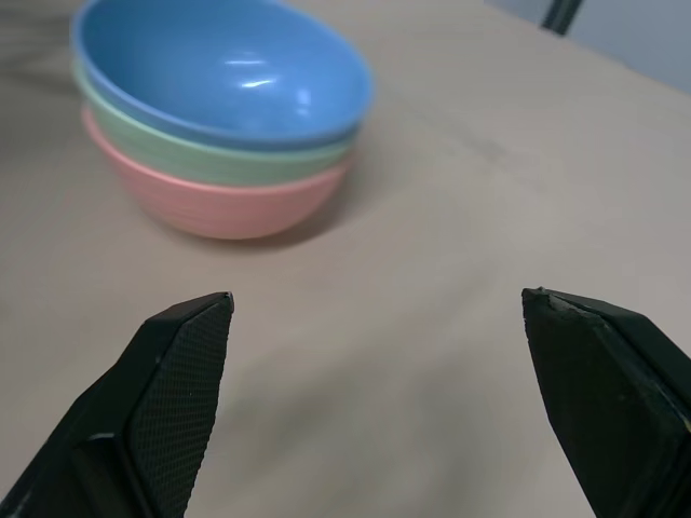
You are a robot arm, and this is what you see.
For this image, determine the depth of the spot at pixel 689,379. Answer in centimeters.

6.0 cm, roughly.

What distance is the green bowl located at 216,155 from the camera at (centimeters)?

About 17.2 cm from the camera.

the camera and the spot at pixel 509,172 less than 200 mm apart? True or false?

False

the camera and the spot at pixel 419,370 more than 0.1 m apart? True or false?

True

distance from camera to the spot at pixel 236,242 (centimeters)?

Estimated at 23.7 cm.

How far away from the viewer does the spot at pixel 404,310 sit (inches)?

The depth is 8.9 in.

